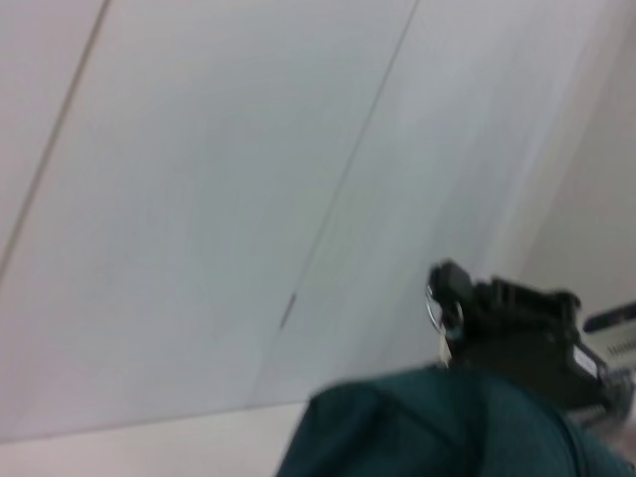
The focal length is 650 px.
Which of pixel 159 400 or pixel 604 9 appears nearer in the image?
pixel 159 400

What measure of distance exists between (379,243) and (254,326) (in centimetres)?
25.0

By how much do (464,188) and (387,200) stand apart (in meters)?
0.27

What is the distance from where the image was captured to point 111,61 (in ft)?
1.39

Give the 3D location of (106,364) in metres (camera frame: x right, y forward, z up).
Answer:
(-0.173, 0.535, -0.103)

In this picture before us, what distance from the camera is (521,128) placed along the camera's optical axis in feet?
3.85

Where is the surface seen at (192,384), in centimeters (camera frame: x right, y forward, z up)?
(-12.4, 64.8, -14.5)

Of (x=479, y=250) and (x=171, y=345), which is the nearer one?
(x=171, y=345)

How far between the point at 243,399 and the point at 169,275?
0.25 meters

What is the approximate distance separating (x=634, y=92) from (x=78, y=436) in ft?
4.95

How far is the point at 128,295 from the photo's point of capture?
523mm

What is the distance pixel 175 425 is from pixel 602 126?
1.35m

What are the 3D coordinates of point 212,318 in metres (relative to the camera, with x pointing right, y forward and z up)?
(-0.102, 0.630, -0.077)

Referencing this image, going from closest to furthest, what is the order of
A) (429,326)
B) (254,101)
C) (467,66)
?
(254,101) → (467,66) → (429,326)

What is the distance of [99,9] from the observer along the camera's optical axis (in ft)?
1.32

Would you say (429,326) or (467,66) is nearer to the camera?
(467,66)

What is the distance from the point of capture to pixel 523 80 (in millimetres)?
1085

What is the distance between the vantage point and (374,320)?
3.194ft

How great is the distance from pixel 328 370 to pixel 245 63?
0.51m

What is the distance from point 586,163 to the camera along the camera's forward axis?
5.287 ft

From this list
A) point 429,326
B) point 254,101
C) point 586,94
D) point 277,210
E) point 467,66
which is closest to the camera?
point 254,101

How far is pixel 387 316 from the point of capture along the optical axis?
1.01 meters

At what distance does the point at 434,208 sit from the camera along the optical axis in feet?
3.24
